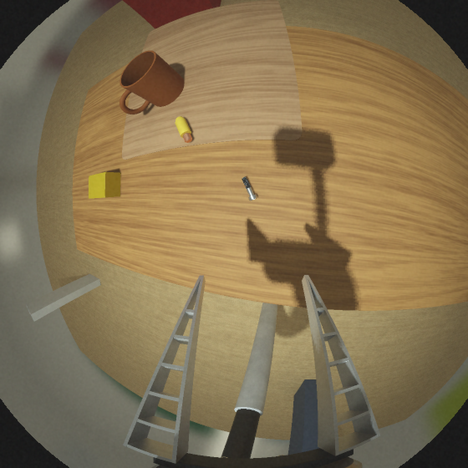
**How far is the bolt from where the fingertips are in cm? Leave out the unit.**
14.3

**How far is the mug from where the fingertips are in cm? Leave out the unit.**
29.5

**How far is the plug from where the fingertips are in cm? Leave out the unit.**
23.7

